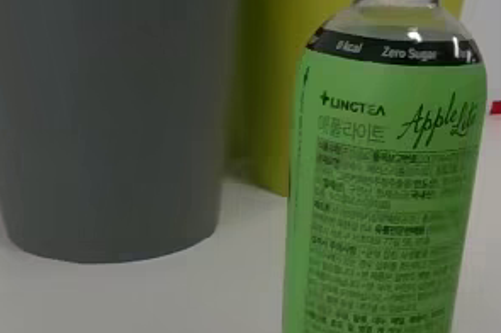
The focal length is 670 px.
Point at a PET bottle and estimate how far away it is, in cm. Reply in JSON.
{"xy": [381, 204], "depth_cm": 20.2}
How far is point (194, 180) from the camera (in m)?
0.443
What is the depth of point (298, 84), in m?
0.211
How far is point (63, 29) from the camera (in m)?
0.368
